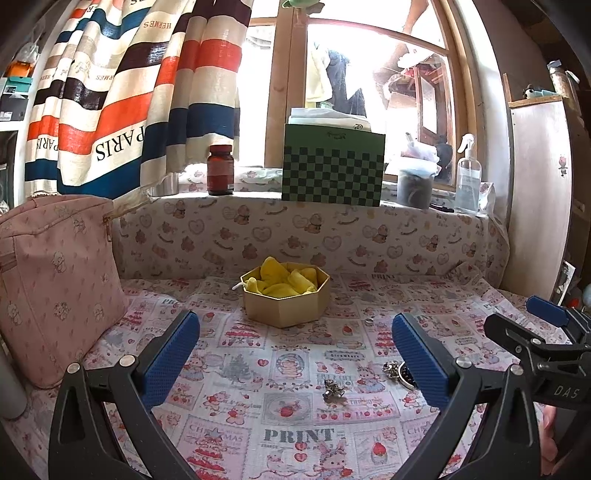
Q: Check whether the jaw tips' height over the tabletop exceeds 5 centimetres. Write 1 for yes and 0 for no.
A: 1
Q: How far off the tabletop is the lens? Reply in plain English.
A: The camera is 17.7 centimetres above the tabletop.
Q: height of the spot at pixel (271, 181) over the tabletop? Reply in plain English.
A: Relative to the tabletop, the height of the spot at pixel (271, 181) is 17.5 centimetres.
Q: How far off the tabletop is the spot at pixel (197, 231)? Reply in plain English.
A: The spot at pixel (197, 231) is 7.7 centimetres above the tabletop.
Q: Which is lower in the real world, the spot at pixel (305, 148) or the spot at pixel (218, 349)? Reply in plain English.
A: The one that's lower is the spot at pixel (218, 349).
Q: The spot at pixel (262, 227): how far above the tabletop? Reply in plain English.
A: Relative to the tabletop, the height of the spot at pixel (262, 227) is 8.9 centimetres.
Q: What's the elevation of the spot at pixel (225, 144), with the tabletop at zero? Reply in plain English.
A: The spot at pixel (225, 144) is 25.1 centimetres above the tabletop.
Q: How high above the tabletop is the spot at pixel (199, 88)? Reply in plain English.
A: The spot at pixel (199, 88) is 35.2 centimetres above the tabletop.
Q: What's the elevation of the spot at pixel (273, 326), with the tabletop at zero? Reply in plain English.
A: Relative to the tabletop, the height of the spot at pixel (273, 326) is 0.0 centimetres.
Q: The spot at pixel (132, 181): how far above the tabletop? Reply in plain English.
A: Relative to the tabletop, the height of the spot at pixel (132, 181) is 19.0 centimetres.
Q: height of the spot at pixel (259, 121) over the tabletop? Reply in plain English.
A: The spot at pixel (259, 121) is 33.5 centimetres above the tabletop.
